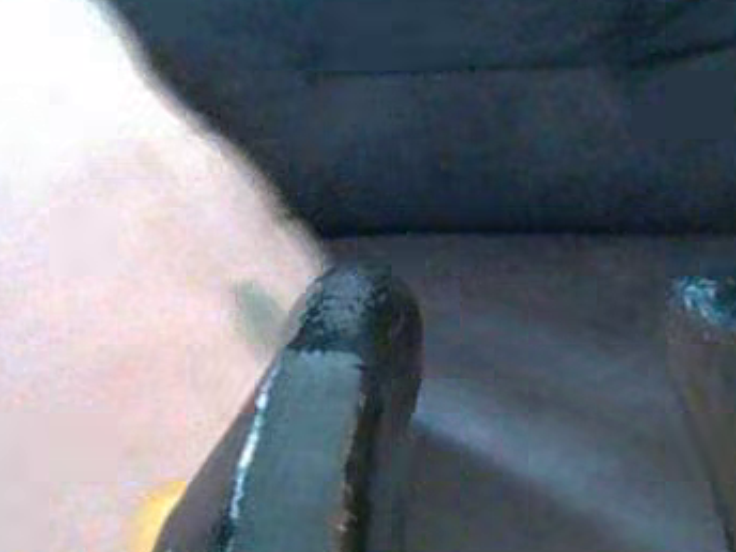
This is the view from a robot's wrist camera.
distance pixel 506,523 and pixel 328,336
Use mm. Roughly is fine. Answer in JSON.
Answer:
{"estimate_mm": 358}
Pixel 506,523 vs pixel 512,371, which is nearer the lens? Answer in JSON.
Answer:
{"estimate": "pixel 506,523"}
Which is nearer to the camera, would you say: pixel 634,148 or pixel 328,336? Answer in JSON.
Answer:
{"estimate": "pixel 328,336"}
Depth estimate for pixel 283,392, please. Use mm. Roughly is fine. Answer in JSON.
Answer:
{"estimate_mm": 69}
